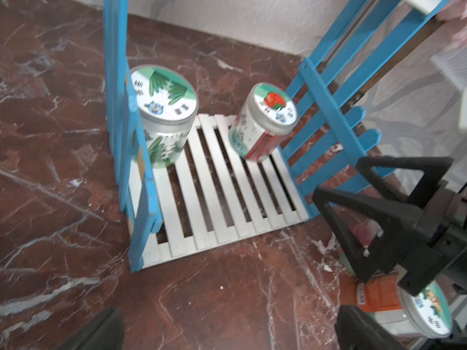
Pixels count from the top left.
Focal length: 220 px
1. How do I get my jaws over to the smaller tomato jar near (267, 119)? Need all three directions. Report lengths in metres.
0.054 metres right; 0.030 metres up; 0.260 metres forward
